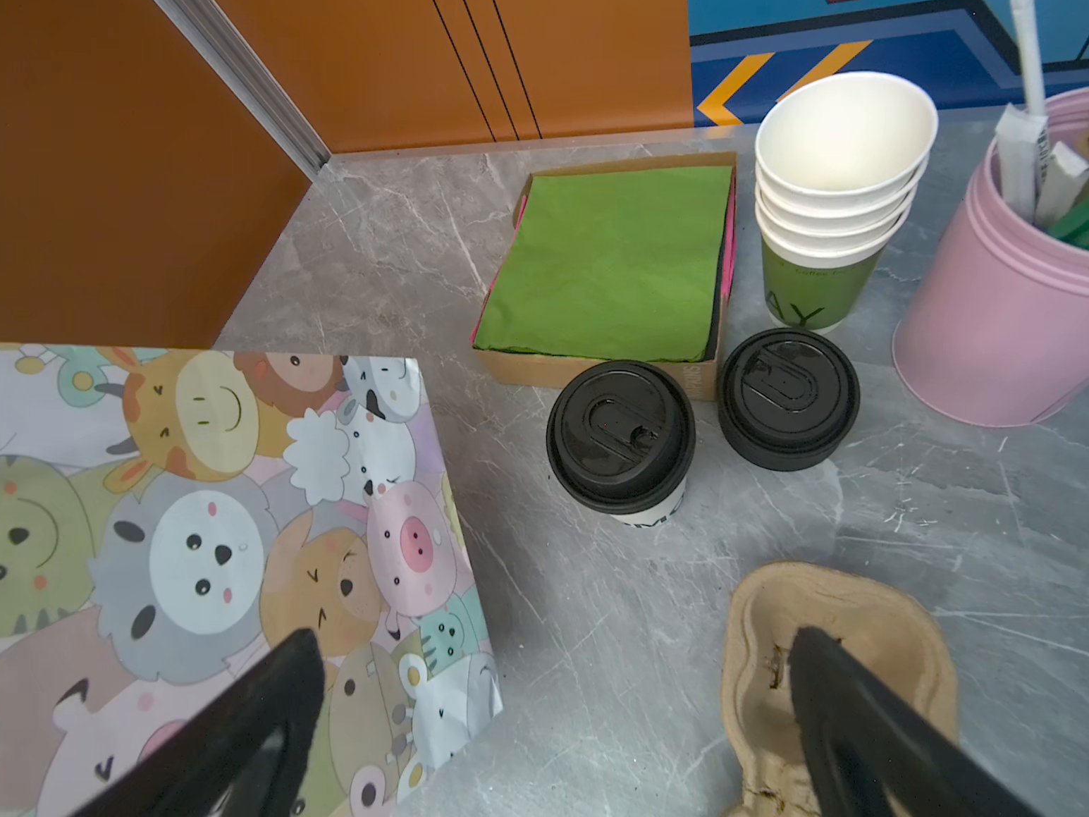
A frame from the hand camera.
The span of the lidded cup @ column 618, row 433 from edge to edge is 87 mm.
The lidded cup @ column 618, row 433 sits 267 mm from the camera.
